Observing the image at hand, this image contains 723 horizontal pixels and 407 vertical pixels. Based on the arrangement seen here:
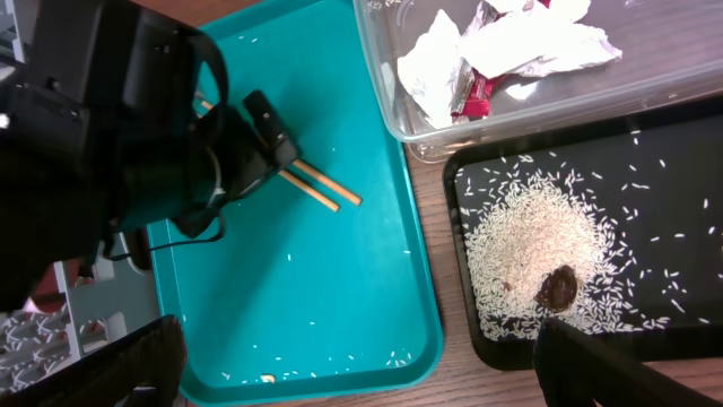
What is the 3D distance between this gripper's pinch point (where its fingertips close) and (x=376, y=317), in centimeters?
28.0

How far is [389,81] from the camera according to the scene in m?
0.281

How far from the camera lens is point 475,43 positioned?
0.298 meters

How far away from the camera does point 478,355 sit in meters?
0.333

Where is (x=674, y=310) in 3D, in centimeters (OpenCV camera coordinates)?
(26.0, 8.9, 29.8)

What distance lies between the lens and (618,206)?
310 millimetres

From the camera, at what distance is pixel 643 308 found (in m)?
0.304

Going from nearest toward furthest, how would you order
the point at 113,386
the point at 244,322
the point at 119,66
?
1. the point at 113,386
2. the point at 119,66
3. the point at 244,322

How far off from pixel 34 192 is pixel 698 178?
436mm

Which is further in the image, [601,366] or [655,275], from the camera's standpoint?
[655,275]

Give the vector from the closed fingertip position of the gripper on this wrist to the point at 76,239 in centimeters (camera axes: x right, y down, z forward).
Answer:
(-12.9, -1.8, 7.2)

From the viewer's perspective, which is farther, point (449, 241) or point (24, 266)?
point (449, 241)

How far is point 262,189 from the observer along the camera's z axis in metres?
0.398

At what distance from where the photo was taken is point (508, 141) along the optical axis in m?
0.332

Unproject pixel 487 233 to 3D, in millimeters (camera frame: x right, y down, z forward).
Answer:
(119, 29, 338)

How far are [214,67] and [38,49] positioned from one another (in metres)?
0.078

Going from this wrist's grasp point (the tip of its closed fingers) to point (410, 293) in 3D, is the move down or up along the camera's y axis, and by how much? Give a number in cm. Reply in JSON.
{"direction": "down", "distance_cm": 5.4}

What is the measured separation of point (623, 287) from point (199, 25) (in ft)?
1.686

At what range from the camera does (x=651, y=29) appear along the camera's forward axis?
305mm

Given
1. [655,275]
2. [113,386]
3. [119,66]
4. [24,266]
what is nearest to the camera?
[113,386]

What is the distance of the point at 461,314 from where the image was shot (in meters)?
0.342

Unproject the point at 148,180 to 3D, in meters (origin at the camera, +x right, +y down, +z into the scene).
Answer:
(-0.117, -0.012, 0.203)

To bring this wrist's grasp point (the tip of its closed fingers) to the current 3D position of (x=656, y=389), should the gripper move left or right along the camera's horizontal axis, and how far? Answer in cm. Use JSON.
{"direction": "right", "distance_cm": 4.9}

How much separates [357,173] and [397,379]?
203 mm

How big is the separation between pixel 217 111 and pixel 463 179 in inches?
8.73

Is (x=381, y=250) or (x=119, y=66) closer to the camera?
(x=119, y=66)

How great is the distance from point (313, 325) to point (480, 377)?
0.169 meters
